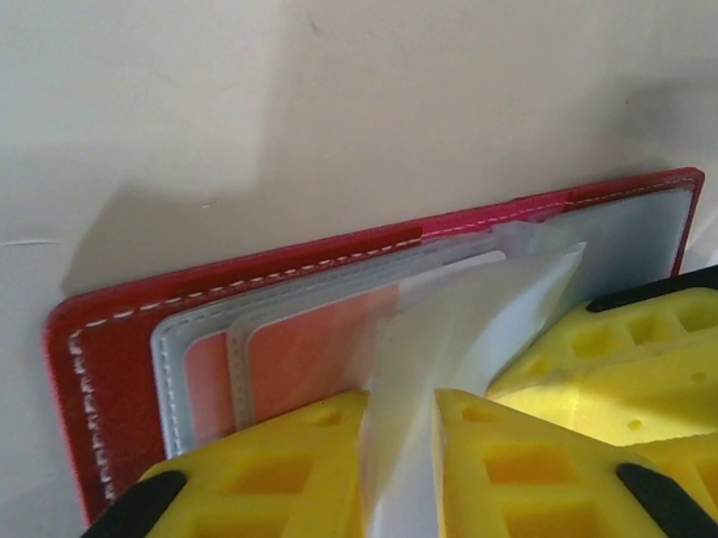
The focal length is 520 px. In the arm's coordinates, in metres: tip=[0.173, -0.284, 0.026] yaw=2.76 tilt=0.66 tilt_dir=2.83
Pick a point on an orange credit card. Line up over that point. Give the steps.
Orange credit card: at (320, 353)
Going straight down, the gripper lands at: (378, 394)
Offset right in the image: about -0.012 m
Offset up in the image: about 0.016 m
Image right, in the arm's axes = (cos(yaw), sin(yaw)) = (cos(2.76), sin(2.76)) = (-0.928, 0.372)
Image up, in the arm's axes = (-sin(yaw), cos(yaw)) = (-0.372, -0.928)
Move = offset right * image right + offset up * image up = -0.012 * (-0.928, 0.372) + 0.016 * (-0.372, -0.928) = (0.005, -0.019) m
Goal = tip + move = (0.173, -0.284) + (0.005, -0.019) = (0.178, -0.303) m
Length of the move = sqrt(0.005^2 + (-0.019)^2) = 0.01965 m
Lined up before moving (within 0.02 m)? 0.01965 < 0.02, so yes
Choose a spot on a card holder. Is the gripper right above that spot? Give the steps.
Card holder: at (300, 261)
Going straight down, the gripper lands at: (378, 394)
Offset right in the image: about -0.013 m
Offset up in the image: about 0.032 m
Image right, in the arm's axes = (cos(yaw), sin(yaw)) = (cos(2.76), sin(2.76)) = (-0.928, 0.372)
Image up, in the arm's axes = (-sin(yaw), cos(yaw)) = (-0.372, -0.928)
Move = offset right * image right + offset up * image up = -0.013 * (-0.928, 0.372) + 0.032 * (-0.372, -0.928) = (0.000, -0.035) m
Goal = tip + move = (0.173, -0.284) + (0.000, -0.035) = (0.173, -0.319) m
Length of the move = sqrt(0.000^2 + (-0.035)^2) = 0.035 m
Lined up (within 0.02 m)? 0.035 >= 0.02, so no
